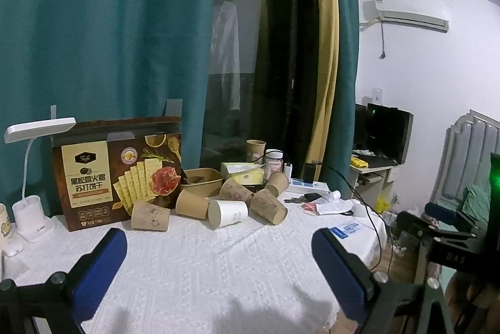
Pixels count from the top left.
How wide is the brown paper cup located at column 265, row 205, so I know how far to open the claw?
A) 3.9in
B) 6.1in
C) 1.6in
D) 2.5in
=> D
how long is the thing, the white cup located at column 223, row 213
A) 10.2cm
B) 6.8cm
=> A
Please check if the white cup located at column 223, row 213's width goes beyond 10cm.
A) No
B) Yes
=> A
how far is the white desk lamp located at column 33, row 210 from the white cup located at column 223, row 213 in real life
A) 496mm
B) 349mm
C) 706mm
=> A
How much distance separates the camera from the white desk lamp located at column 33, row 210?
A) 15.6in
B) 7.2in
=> A
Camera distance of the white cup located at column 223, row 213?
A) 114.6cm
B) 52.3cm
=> B
